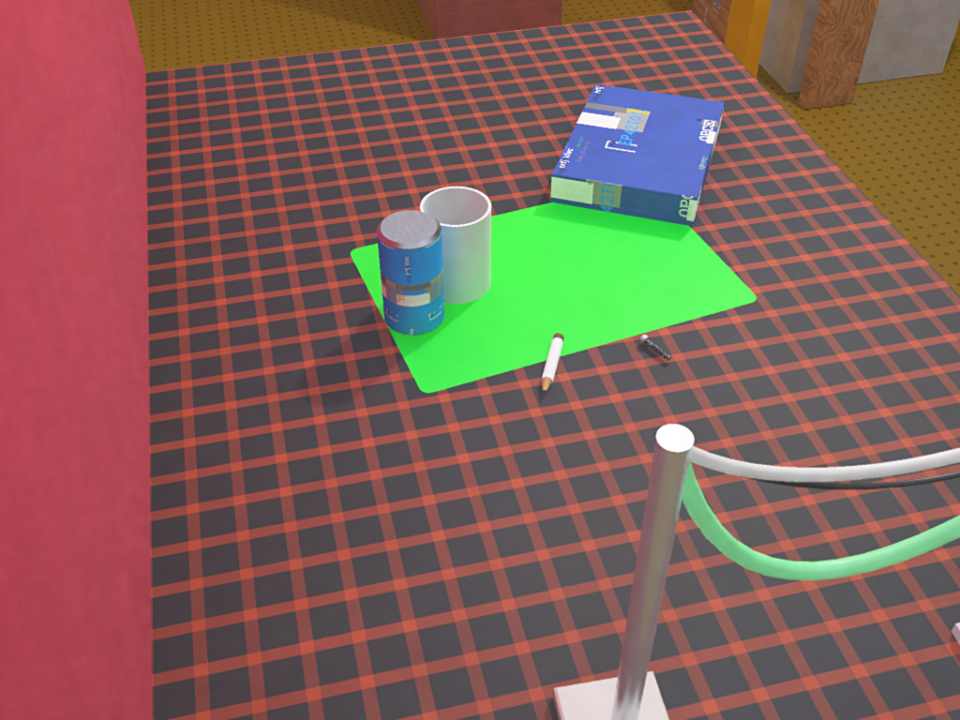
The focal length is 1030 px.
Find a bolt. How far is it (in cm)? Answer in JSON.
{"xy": [646, 341], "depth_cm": 108.4}
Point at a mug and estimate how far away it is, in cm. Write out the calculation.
Location: (463, 241)
Edges: (450, 187), (479, 297)
Span in pixels = sqrt((479 - 450)^2 + (297 - 187)^2) = 114 px
Real span: about 12.6 cm
Depth = focal length * real span / span in pixels = 1030 * 12.6 / 114 = 113.8 cm
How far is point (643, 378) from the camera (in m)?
1.054
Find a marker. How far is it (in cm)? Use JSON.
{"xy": [552, 361], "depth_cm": 105.6}
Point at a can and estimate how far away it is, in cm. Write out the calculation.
Location: (412, 272)
Edges: (407, 210), (416, 334)
Span in pixels = sqrt((416 - 407)^2 + (334 - 210)^2) = 124 px
Real span: about 13.2 cm
Depth = focal length * real span / span in pixels = 1030 * 13.2 / 124 = 109.6 cm
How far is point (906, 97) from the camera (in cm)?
291.1
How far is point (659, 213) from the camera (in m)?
1.252
